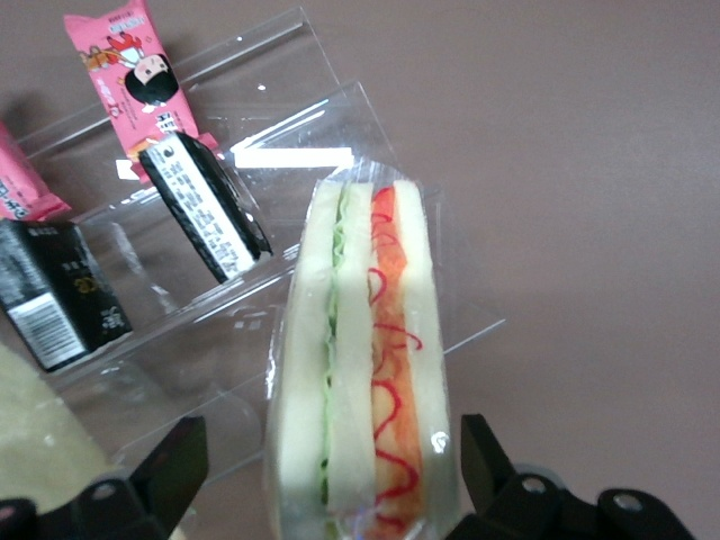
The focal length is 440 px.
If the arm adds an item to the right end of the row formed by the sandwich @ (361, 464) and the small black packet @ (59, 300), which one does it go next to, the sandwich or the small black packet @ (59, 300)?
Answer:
The sandwich
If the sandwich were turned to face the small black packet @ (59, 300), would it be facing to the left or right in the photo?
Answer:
Left
